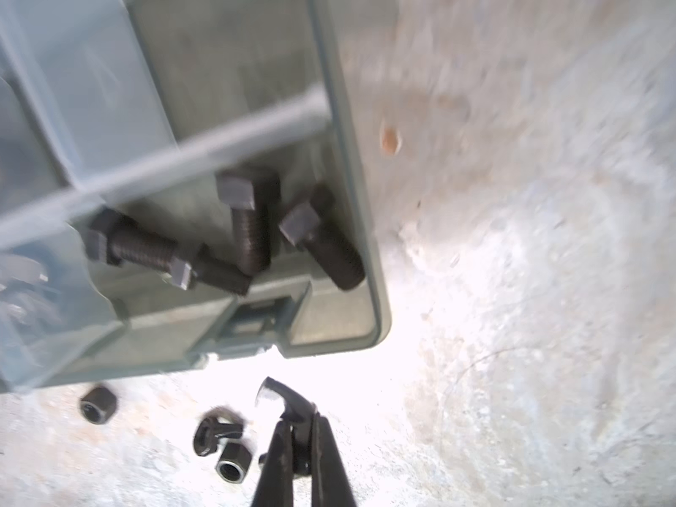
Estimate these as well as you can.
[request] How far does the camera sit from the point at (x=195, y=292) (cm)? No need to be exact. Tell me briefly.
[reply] It's roughly 15 centimetres from the lens.
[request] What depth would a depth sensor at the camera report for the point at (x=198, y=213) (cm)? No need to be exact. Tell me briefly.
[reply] Somewhere near 13 centimetres.
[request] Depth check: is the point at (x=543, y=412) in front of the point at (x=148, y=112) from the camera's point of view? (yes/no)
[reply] No
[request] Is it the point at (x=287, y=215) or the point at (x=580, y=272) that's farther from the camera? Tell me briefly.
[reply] The point at (x=580, y=272) lies farther out.
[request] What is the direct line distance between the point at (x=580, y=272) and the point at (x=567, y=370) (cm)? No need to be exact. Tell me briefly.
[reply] That's roughly 4 centimetres.
